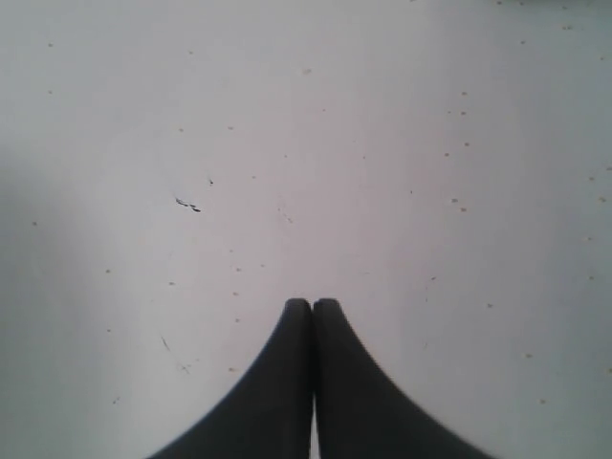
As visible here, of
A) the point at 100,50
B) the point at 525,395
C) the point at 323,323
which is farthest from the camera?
the point at 100,50

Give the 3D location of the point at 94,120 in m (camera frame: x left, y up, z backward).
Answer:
(0.112, 0.047, -0.252)

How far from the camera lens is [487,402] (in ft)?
0.742

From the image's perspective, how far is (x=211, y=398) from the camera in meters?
0.230

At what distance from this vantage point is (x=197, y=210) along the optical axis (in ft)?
0.799

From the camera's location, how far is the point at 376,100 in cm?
25.0

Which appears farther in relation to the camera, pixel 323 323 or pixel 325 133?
pixel 325 133

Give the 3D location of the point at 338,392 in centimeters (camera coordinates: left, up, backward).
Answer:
(-0.5, -2.9, -7.6)

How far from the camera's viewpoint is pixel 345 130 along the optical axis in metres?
0.248

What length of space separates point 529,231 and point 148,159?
198 mm

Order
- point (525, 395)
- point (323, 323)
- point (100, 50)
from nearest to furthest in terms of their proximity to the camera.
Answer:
point (323, 323), point (525, 395), point (100, 50)

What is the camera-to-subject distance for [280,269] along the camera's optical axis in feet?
0.781

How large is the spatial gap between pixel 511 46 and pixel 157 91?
0.622ft

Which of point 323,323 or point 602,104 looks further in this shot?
point 602,104

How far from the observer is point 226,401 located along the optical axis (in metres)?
0.074

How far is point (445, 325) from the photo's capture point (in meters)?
0.232

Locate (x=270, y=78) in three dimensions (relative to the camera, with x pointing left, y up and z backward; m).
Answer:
(0.018, 0.070, -0.253)

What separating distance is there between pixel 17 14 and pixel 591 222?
32.4cm

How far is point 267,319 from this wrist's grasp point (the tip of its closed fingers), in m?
0.119

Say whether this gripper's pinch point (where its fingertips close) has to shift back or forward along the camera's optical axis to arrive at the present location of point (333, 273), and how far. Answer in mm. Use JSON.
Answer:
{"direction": "forward", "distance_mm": 118}

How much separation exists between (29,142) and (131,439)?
0.161 m

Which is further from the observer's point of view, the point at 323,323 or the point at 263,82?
the point at 263,82

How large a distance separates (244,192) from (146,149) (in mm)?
57

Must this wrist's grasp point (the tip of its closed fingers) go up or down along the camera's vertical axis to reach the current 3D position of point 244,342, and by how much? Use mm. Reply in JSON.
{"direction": "down", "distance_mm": 35}

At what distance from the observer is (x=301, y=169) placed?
24.5 cm

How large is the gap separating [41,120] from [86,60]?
40 millimetres

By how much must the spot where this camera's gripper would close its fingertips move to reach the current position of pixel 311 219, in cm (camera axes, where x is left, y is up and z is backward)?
(-0.2, 2.6, -12.2)
